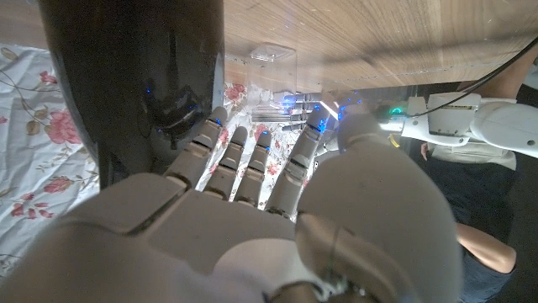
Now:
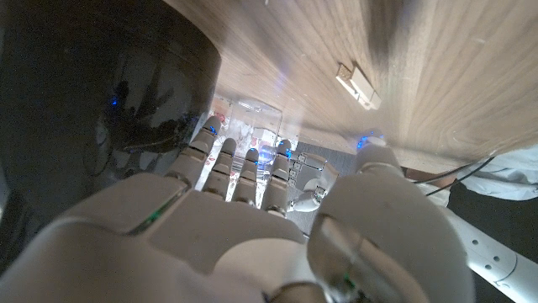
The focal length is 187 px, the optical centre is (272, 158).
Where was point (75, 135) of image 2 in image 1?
[126, 89]
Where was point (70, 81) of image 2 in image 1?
[109, 41]
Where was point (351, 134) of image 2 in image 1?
[376, 52]
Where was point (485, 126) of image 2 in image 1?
out of view
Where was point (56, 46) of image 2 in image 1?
[91, 12]
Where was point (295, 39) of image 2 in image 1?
out of view
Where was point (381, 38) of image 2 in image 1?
out of view
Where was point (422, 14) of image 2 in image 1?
out of view
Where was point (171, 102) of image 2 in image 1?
[189, 44]
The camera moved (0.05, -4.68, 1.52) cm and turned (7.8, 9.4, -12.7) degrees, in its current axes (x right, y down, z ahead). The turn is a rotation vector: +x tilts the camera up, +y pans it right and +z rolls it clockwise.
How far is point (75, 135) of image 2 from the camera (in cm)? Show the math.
In image 1: (126, 89)
Lens distortion: small, but non-square pixels can throw off triangulation
Estimated depth: about 12.8 cm
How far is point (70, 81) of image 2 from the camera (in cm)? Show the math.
In image 1: (109, 41)
Lens distortion: small, but non-square pixels can throw off triangulation
Estimated depth: about 12.0 cm
